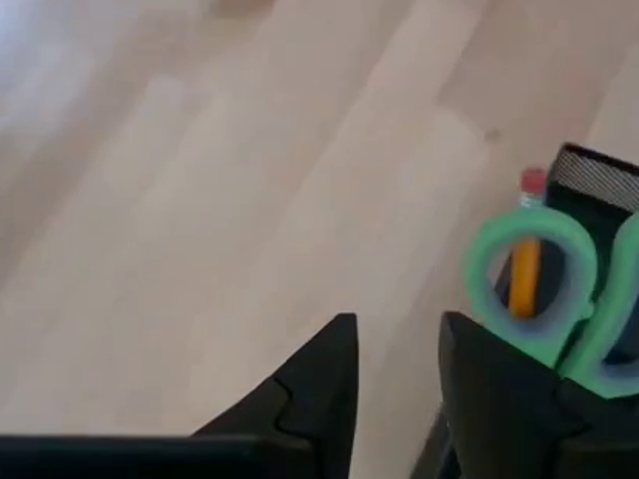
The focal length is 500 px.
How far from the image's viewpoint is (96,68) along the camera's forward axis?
0.367 metres

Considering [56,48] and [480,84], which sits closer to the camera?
[480,84]

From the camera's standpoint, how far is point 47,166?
344 mm

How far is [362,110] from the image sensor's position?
1.085 ft

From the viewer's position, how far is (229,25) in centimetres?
36.6

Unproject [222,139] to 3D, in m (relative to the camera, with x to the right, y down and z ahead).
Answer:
(-0.064, -0.066, 0.336)

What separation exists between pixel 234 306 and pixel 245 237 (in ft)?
0.143

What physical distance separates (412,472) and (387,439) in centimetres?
2.0

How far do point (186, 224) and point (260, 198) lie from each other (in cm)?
4.9

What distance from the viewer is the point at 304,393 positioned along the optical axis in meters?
0.070

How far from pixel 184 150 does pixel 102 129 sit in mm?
63

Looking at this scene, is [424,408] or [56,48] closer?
[424,408]

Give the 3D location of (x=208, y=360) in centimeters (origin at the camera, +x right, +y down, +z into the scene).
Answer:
(-6.4, 7.0, 28.8)

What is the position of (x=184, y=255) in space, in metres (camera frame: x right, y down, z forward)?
(-0.083, 0.010, 0.312)

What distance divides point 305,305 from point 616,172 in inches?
7.01

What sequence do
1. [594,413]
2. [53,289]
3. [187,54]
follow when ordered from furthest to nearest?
[187,54], [53,289], [594,413]

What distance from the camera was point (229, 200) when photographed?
12.62 inches

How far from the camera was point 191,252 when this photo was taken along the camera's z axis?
0.311 m

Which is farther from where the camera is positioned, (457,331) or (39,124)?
(39,124)

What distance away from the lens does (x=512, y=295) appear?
6.71 inches

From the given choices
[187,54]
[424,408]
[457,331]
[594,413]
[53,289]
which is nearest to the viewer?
[594,413]

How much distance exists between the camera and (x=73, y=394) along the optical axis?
291 mm

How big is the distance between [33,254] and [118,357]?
92 millimetres
